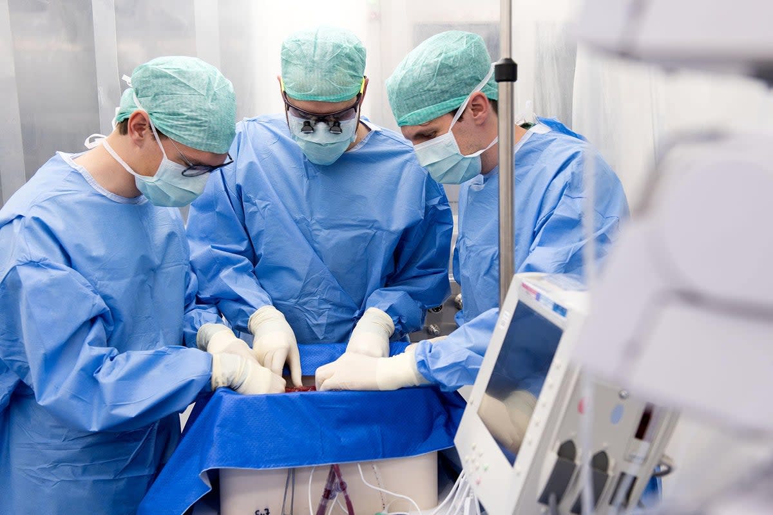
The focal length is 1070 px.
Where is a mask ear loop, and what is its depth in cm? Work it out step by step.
Location: (470, 96)
Endpoints: (448, 131), (493, 65)
Apparent size = √((493 − 448)² + (131 − 65)²) = 80 px
True size ≈ 15.3 cm
Distance from the camera = focal length × true size / apparent size = 1070 × 15.3 / 80 = 204.6 cm
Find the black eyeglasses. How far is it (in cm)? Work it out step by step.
Location: (324, 116)
Endpoints: (285, 112), (359, 111)
Apparent size = √((359 − 285)² + (112 − 111)²) = 74 px
True size ≈ 14.8 cm
Distance from the camera = focal length × true size / apparent size = 1070 × 14.8 / 74 = 214.0 cm
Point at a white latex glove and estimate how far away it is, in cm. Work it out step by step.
Location: (370, 372)
Endpoints: (316, 376), (417, 369)
Apparent size = √((417 − 316)² + (376 − 369)²) = 101 px
True size ≈ 18.0 cm
Distance from the camera = focal length × true size / apparent size = 1070 × 18.0 / 101 = 190.7 cm
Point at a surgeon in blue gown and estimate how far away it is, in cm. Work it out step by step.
Location: (471, 161)
Endpoints: (452, 389), (480, 37)
Apparent size = √((480 − 452)² + (389 − 37)²) = 353 px
True size ≈ 67.2 cm
Distance from the camera = focal length × true size / apparent size = 1070 × 67.2 / 353 = 203.7 cm
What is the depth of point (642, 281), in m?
1.083
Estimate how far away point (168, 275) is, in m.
2.076
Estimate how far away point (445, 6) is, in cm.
284.3
